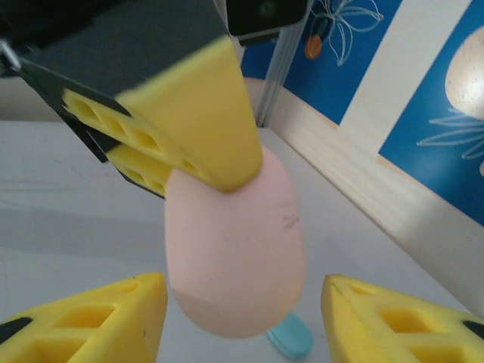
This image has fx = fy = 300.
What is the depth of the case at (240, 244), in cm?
8.3
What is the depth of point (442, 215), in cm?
55.5
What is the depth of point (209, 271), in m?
0.080
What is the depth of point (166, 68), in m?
0.073
